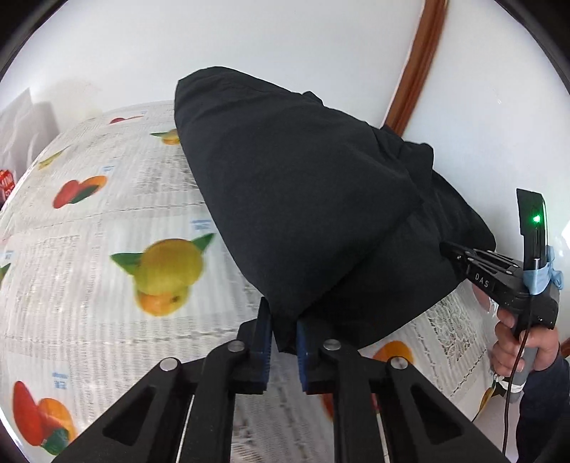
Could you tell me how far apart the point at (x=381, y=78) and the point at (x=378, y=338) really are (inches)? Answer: 28.0
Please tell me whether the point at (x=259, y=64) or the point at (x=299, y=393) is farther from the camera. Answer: point at (x=259, y=64)
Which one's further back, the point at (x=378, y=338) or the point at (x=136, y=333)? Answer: point at (x=378, y=338)
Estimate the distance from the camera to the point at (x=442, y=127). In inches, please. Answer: 17.7
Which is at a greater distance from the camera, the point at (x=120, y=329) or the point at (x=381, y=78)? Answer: point at (x=381, y=78)
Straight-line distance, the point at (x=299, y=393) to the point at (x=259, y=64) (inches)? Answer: 23.0
